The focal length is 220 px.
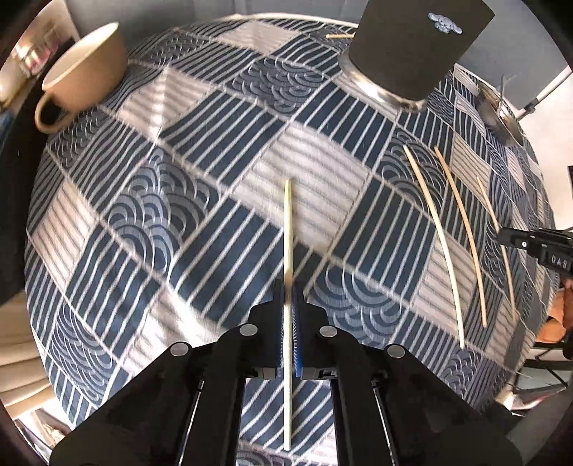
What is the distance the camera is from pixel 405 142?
0.558ft

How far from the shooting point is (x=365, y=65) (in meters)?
0.16

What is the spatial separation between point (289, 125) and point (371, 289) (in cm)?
13.3

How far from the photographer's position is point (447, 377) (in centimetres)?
13.0

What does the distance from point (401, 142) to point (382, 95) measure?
58 millimetres

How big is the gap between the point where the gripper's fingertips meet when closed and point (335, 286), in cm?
3.2

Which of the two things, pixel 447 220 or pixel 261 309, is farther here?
pixel 447 220

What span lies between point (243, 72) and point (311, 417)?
0.29 meters

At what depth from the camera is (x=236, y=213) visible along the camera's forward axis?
0.14 metres

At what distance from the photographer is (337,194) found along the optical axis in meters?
0.15

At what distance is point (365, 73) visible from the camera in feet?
0.55

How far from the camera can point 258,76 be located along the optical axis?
163 mm

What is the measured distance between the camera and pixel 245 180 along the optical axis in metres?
0.14

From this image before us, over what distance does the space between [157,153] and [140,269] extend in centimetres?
8.4

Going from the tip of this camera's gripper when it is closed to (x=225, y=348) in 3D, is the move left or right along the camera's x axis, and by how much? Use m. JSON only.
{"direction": "left", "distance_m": 0.021}

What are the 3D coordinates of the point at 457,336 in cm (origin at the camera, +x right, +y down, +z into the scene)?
(15.7, 9.4, 13.8)

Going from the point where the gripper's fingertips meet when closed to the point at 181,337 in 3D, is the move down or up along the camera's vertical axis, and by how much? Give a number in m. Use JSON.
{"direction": "down", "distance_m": 0.029}

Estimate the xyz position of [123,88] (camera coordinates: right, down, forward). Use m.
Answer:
(-0.168, -0.150, 0.144)

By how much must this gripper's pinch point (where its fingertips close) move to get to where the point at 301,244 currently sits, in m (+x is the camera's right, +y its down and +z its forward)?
(0.010, -0.028, 0.006)

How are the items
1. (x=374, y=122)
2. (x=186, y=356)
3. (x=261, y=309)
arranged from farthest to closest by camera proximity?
(x=374, y=122), (x=261, y=309), (x=186, y=356)

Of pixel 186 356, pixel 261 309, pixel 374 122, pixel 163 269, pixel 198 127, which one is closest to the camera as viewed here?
pixel 186 356

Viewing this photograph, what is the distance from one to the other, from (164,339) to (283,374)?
0.256ft

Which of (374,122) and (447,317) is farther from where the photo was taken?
(374,122)

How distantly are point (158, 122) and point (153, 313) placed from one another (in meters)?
0.14

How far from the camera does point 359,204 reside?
0.15 m

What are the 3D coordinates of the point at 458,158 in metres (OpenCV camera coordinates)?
(0.195, -0.085, 0.181)
